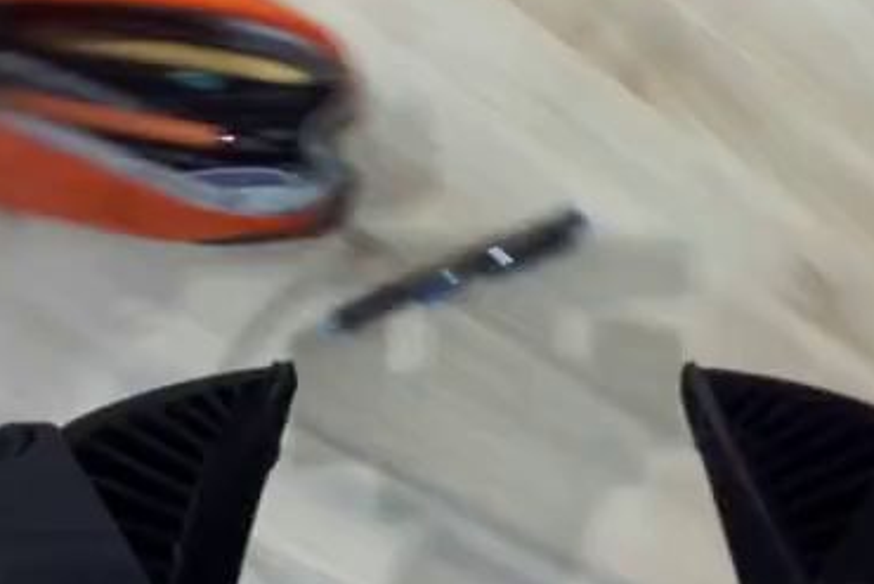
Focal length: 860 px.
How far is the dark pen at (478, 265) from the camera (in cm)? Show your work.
True span ≈ 13.9 cm
Endpoints: (323, 327), (586, 222)
Span in pixels = √((586 - 323)² + (327 - 222)²) = 283 px
Depth = focal length × true span / span in pixels = 860 × 13.9 / 283 = 42.2 cm
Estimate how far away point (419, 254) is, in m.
0.419
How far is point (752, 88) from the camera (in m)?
0.439
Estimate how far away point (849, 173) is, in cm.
45.2
